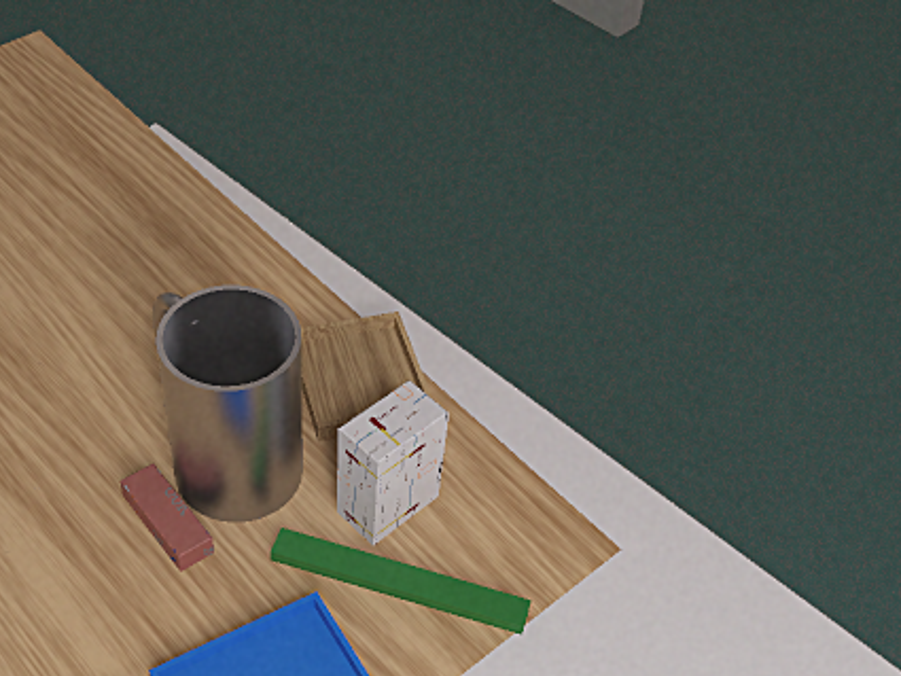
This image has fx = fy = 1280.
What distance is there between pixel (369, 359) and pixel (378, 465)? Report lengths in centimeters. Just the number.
14
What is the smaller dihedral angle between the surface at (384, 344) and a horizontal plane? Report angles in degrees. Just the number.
0
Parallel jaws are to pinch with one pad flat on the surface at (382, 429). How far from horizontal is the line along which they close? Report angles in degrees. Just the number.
90
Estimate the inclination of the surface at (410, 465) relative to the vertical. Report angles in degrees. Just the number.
0
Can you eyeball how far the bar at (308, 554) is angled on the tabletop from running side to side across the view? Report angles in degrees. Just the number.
16
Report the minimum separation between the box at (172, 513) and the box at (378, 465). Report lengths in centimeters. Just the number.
7
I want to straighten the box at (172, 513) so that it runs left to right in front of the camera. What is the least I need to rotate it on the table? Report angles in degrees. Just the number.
51
